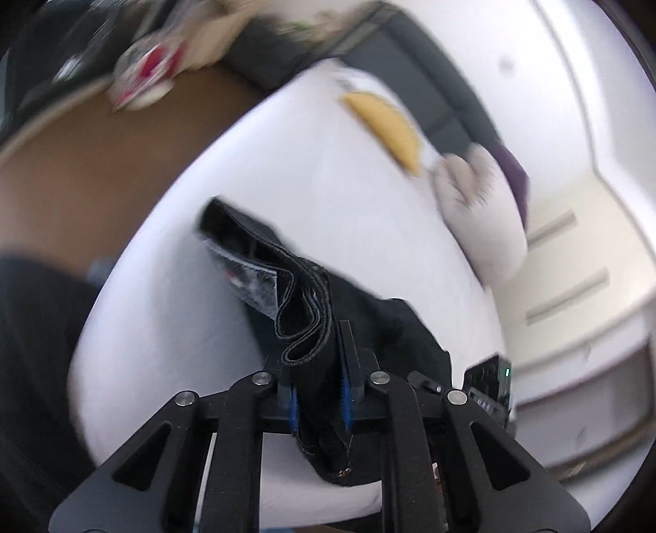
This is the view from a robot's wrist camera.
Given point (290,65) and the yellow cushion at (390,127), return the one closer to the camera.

The yellow cushion at (390,127) is closest.

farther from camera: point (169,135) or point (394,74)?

I'd go with point (394,74).

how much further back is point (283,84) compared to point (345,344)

Something like 1.19 meters.

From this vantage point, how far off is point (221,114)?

It's about 1.22 meters away.

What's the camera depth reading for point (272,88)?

It's about 1.31 meters away.

